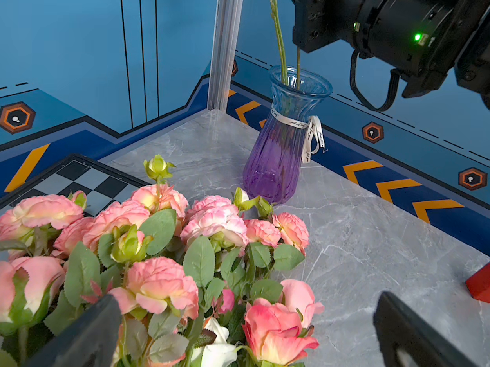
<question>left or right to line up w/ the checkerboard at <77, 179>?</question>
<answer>I'd say left.</answer>
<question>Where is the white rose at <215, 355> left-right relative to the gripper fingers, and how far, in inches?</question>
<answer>From here, 1.3 inches left.</answer>
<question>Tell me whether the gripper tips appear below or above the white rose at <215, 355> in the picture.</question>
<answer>The gripper tips appear above the white rose at <215, 355> in the picture.</answer>
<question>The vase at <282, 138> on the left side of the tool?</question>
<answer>no</answer>
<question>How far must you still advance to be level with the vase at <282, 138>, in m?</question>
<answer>About 0.334 meters.</answer>
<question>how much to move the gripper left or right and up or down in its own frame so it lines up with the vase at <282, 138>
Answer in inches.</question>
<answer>To center the vase at <282, 138> on the tool axis, the gripper moves 2.1 inches right and 3.1 inches down.</answer>
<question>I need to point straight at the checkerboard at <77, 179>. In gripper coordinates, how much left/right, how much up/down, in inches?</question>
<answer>It's 10.5 inches left and 4.9 inches down in the gripper's frame.</answer>
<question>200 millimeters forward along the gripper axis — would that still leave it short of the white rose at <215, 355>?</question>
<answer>no</answer>
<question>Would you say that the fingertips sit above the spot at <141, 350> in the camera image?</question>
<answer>Yes.</answer>
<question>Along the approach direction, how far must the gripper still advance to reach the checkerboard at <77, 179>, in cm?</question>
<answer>Close to 29.0 centimeters.</answer>
